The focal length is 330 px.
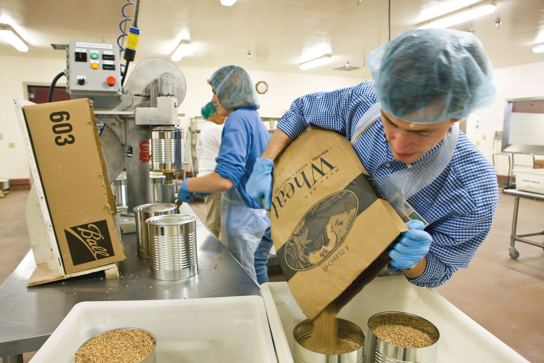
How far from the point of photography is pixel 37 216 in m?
1.11

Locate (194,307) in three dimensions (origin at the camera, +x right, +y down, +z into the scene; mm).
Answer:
(-185, 300, 785)

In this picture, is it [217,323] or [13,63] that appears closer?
[217,323]

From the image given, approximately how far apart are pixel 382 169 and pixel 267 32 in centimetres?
501

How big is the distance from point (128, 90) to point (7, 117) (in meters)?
6.96

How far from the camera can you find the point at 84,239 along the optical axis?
1.05 m

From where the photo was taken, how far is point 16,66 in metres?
6.63

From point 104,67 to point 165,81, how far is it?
0.26 m

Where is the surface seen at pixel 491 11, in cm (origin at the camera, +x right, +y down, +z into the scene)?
(264, -204, 397)

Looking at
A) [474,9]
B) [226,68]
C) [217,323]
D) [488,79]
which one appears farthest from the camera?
[474,9]

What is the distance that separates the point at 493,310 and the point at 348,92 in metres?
2.50

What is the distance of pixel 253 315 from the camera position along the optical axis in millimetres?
803

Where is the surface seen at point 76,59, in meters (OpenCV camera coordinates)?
(-0.83, -0.51, 1.39)

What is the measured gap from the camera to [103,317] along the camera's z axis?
30.4 inches

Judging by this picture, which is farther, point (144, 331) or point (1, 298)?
point (1, 298)

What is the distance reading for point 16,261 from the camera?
3.28 m

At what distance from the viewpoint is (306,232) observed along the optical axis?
2.47 feet

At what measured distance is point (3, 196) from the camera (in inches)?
245

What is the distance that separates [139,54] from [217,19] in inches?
113

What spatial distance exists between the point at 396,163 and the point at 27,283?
1183 mm

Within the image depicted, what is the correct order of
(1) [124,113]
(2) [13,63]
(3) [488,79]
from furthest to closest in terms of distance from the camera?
1. (2) [13,63]
2. (1) [124,113]
3. (3) [488,79]

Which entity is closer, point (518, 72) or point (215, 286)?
point (215, 286)

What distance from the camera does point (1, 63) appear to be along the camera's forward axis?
6.52 meters
